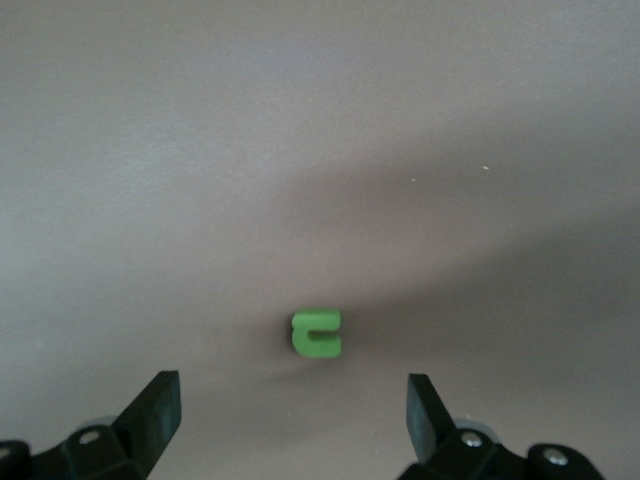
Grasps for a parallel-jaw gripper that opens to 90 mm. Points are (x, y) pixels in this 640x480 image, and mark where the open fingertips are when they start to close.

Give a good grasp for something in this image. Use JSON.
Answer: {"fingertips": [[274, 329], [361, 329]]}

